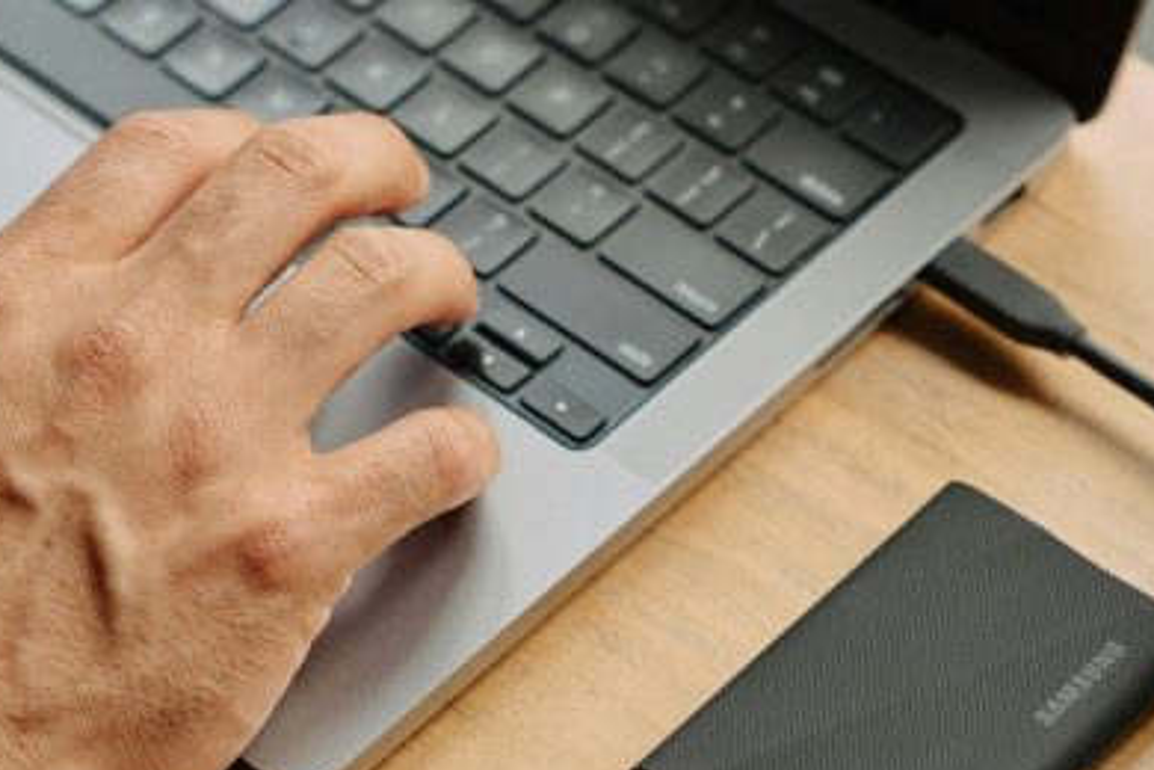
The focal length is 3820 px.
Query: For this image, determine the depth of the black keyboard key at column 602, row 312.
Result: 73.0 centimetres.
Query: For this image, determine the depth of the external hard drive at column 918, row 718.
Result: 67.2 centimetres.
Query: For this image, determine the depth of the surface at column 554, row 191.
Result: 75.1 centimetres.
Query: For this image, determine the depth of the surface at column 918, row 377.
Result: 74.7 centimetres.
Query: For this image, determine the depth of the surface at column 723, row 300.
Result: 73.3 centimetres.
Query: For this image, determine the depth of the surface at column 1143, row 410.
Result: 74.1 centimetres.
